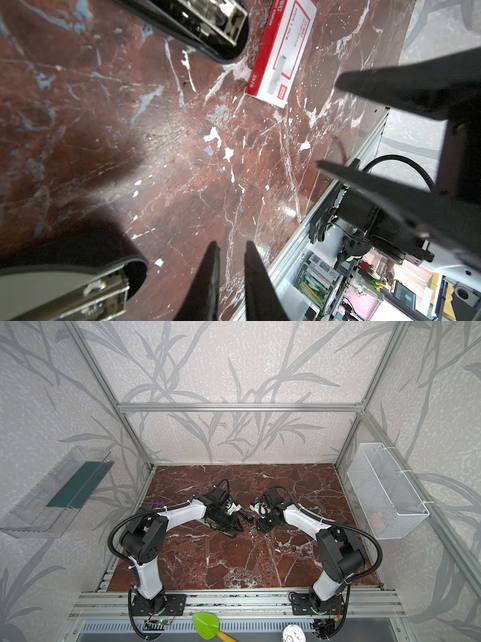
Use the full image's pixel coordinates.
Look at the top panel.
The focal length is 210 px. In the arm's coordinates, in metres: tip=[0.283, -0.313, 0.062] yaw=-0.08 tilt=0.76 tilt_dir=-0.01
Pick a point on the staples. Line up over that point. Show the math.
Staples: pixel (285, 40)
Spot straight below the gripper: (170, 196)
Gap right in the picture: about 0.089 m
Gap up in the picture: about 0.082 m
Picture right, in the arm's axes = (cos(yaw), sin(yaw)) = (cos(-0.08), sin(-0.08)) = (0.997, -0.080)
Picture up, in the arm's axes = (-sin(yaw), cos(yaw)) = (0.080, 0.997)
Move = gap right * picture right + gap up * picture up = 0.089 * (0.997, -0.080) + 0.082 * (0.080, 0.997) = (0.095, 0.075) m
Goal = tip + move = (0.283, -0.313) + (0.095, 0.075) = (0.378, -0.238) m
Distance to move = sqrt(0.095^2 + 0.075^2) = 0.121 m
Already lined up (within 0.02 m)? 0.121 >= 0.02, so no
